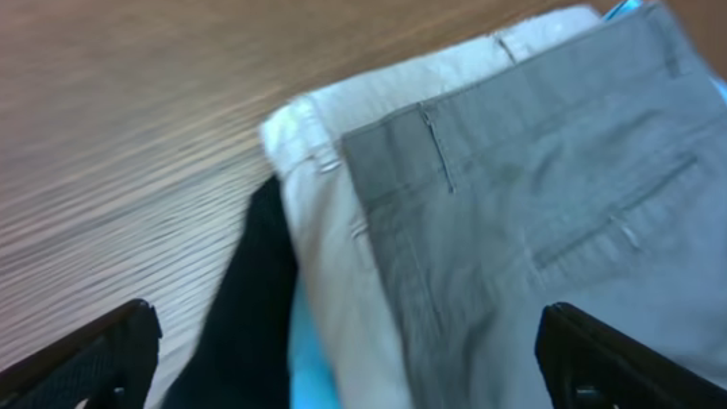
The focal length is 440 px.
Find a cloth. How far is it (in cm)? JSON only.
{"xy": [304, 130], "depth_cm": 25.5}
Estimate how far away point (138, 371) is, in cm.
8.7
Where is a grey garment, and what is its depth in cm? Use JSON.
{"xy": [572, 185], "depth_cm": 24.1}
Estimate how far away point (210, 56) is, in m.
0.282
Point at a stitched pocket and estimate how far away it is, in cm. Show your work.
Position in the image: (614, 244)
Edges: (606, 208), (642, 264)
Size in the image = √((642 − 606)² + (264 − 208)²) = 67 px
Real size ≈ 3.6 cm
Depth = focal length × real size / size in the image = 440 × 3.6 / 67 = 23.6 cm
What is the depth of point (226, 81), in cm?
28.1
